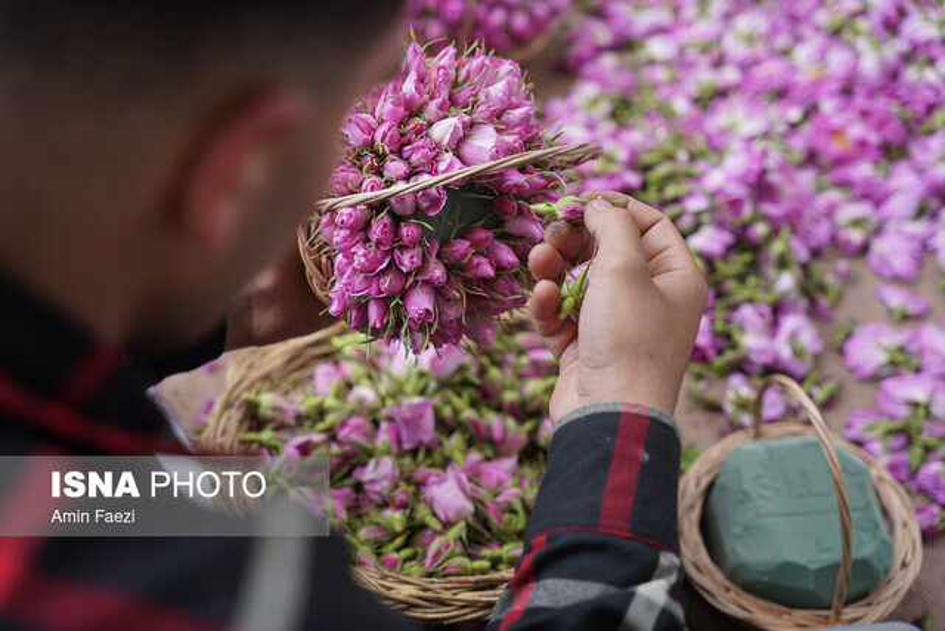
Question: The woven basket handle seen at <465, 173> is how far from the camera (centimetres)? Format: JSON
Answer: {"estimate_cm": 59.4}

Question: Which one's further back, point <301, 405> or point <643, 343>? Format: JSON
Answer: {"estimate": "point <301, 405>"}

Question: Is point <910, 410> more remote from the camera than the green floral foam block seen at <793, 523>? Format: JSON
Answer: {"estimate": true}

Question: What's the z-distance of point <936, 185> from the camera (centimetres)? Format: JSON
Answer: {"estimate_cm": 106.9}

Question: Measure how far the green floral foam block seen at <793, 523> and point <301, 405> are from each other. Answer in centimetres. Format: JSON
Answer: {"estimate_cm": 41.0}

Question: Tell me the distance between the woven basket handle seen at <465, 173> and point <910, 410>. Answer in centimetres. Format: JSON
Answer: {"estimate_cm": 55.9}

